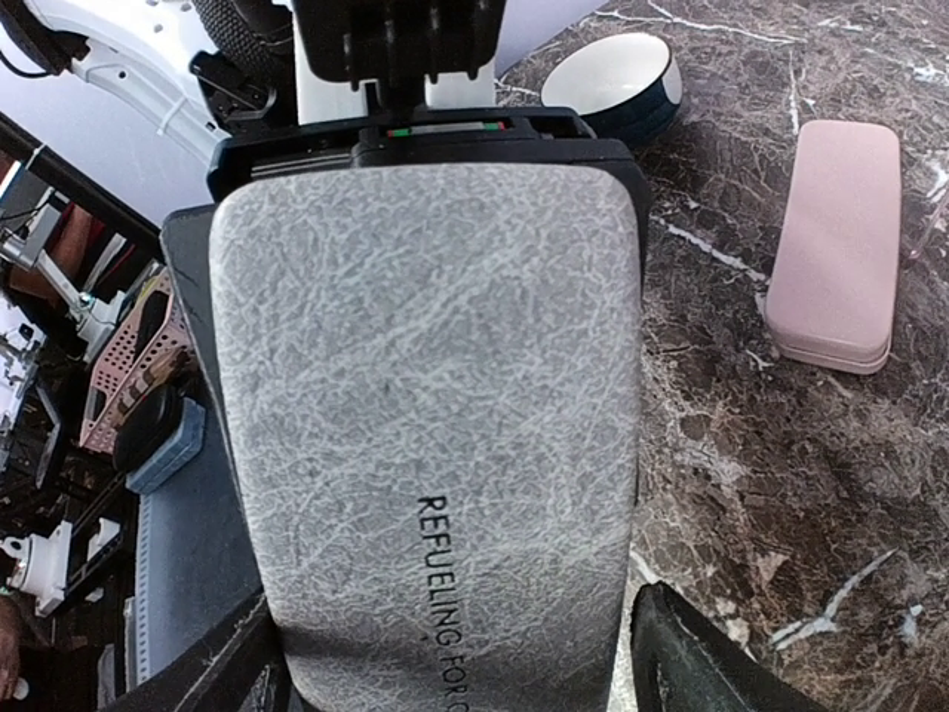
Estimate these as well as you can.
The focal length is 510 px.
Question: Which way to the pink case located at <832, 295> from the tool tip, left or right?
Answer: Right.

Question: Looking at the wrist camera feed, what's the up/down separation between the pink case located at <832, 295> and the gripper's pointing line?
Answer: Up: 1 in.

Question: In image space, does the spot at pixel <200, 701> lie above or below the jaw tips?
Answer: Below.

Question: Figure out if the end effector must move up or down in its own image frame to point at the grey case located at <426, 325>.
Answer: Up.

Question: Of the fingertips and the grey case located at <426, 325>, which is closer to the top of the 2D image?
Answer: The grey case located at <426, 325>.

